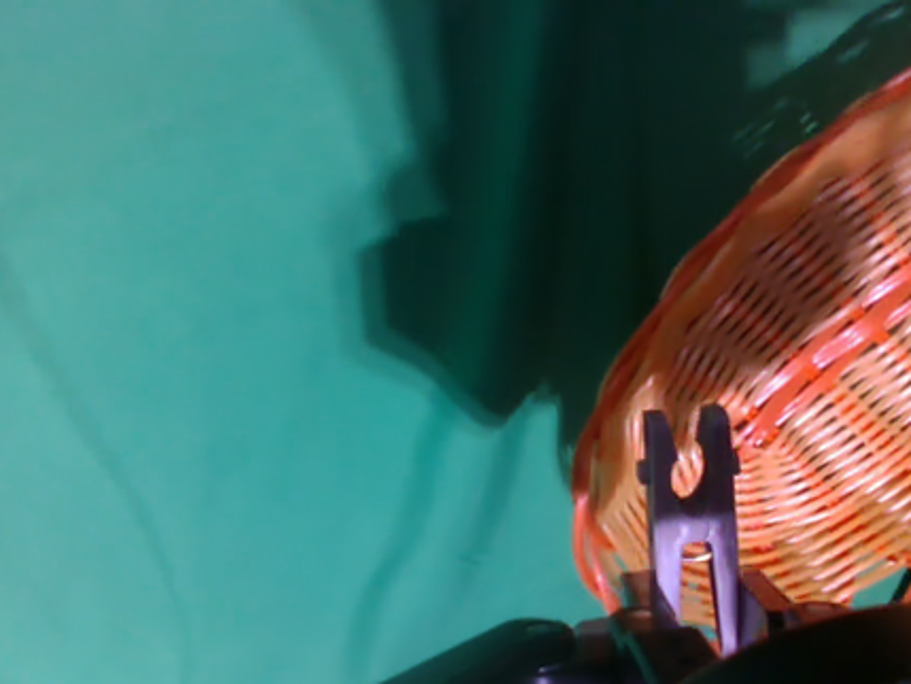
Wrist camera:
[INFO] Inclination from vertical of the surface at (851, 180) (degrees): 77
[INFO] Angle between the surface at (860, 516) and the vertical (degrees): 57
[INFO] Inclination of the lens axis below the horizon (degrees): 66
